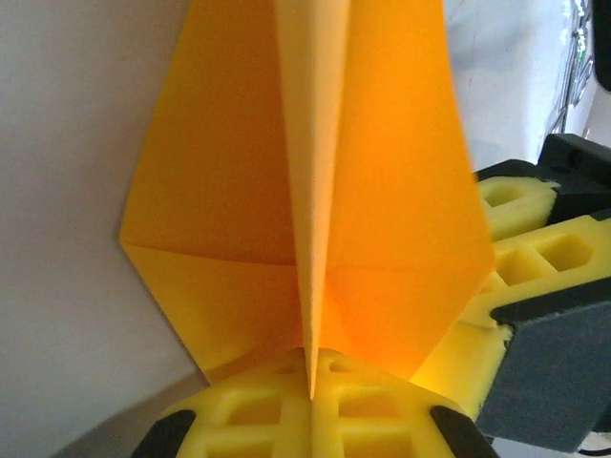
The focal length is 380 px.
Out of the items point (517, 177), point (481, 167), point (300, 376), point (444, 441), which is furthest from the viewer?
point (481, 167)

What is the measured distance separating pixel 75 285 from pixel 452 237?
66 mm

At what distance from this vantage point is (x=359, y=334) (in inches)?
3.27

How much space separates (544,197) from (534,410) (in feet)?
0.17

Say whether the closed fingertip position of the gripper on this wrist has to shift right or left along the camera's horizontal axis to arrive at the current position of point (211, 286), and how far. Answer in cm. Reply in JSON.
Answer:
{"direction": "left", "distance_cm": 2.0}

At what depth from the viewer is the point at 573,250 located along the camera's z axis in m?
0.08

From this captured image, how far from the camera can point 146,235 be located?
65 mm

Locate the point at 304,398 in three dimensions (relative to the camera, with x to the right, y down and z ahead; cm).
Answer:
(0.0, 3.0, 6.7)

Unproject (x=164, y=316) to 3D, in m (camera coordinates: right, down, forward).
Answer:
(-0.028, 0.017, 0.073)

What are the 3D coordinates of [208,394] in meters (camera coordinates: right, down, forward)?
(-0.018, 0.030, 0.068)

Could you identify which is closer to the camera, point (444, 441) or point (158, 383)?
point (444, 441)

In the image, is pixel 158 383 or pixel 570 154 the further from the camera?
pixel 570 154

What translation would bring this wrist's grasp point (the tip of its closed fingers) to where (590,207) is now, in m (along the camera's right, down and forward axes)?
(0.075, -0.041, 0.006)

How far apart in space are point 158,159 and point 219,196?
1.2cm

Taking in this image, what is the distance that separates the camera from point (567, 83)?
0.31 meters

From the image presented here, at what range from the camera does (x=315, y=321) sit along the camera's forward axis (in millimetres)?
66

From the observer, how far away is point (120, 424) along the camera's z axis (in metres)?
0.07

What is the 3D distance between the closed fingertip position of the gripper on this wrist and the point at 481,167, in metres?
0.16

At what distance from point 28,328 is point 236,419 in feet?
0.12

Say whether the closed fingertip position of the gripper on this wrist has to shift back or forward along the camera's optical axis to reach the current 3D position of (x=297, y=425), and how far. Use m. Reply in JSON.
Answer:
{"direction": "back", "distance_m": 0.035}

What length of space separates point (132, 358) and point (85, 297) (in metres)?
0.02

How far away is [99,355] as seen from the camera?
65mm

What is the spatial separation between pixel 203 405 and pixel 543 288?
7.0 centimetres

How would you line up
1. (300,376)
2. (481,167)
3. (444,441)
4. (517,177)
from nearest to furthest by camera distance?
(444,441)
(300,376)
(517,177)
(481,167)

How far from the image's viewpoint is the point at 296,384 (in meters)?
0.07

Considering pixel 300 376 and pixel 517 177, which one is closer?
pixel 300 376

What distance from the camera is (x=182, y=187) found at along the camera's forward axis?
0.07 m
